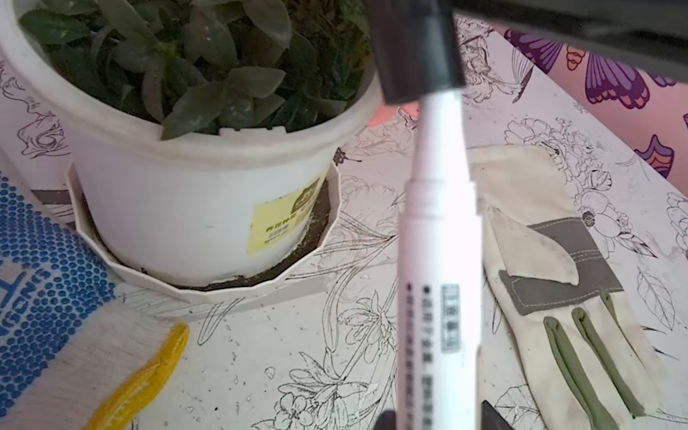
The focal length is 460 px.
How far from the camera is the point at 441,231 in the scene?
65 millimetres

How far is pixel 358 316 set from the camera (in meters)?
0.32

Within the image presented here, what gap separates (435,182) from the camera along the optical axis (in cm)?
6.6

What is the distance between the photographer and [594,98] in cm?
57.2

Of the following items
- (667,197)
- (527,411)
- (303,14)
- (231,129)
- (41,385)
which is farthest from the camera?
(667,197)

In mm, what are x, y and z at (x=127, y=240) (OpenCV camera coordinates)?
(-110, 11, 272)

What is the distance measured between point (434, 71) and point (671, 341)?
431 mm

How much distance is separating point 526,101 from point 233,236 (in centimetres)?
39.9

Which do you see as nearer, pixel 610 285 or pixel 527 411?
pixel 527 411

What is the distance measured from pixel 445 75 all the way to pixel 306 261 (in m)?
0.27

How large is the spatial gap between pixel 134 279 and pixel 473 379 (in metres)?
0.26

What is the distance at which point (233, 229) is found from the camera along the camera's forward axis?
253mm

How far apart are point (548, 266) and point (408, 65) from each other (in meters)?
0.35

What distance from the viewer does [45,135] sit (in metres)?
0.34

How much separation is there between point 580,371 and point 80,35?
0.35 m

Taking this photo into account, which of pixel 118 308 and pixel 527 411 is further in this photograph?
pixel 527 411

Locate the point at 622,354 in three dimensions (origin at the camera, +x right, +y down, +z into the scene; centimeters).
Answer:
(21.8, 10.3, 33.3)

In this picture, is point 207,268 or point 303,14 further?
point 207,268

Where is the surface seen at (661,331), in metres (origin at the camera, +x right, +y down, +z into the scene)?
(0.283, 0.099, 0.372)

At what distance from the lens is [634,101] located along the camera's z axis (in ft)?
1.75

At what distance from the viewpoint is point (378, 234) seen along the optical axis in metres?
0.36

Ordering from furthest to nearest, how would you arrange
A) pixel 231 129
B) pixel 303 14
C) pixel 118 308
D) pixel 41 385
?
pixel 118 308, pixel 41 385, pixel 303 14, pixel 231 129

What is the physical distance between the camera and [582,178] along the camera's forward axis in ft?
1.51
